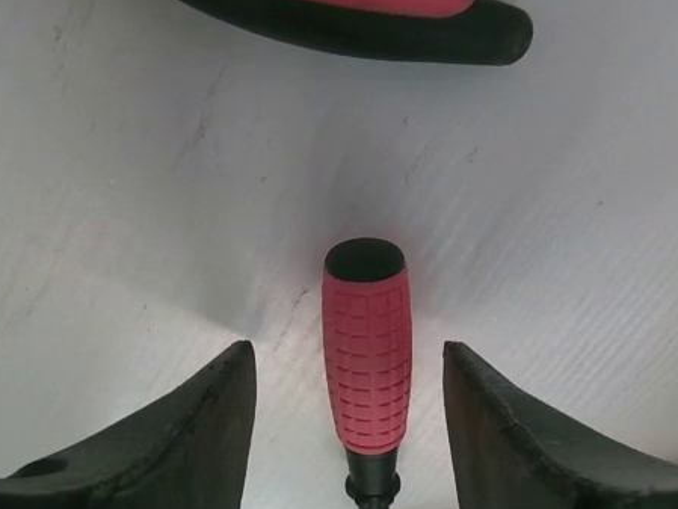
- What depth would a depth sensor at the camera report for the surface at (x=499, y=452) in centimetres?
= 8.9
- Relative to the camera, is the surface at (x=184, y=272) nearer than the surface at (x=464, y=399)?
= no
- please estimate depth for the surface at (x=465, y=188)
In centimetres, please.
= 14.3
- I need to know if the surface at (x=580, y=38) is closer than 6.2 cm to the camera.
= no
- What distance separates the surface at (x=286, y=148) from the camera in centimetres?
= 13.8
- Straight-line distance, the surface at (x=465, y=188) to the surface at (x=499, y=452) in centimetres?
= 7.2
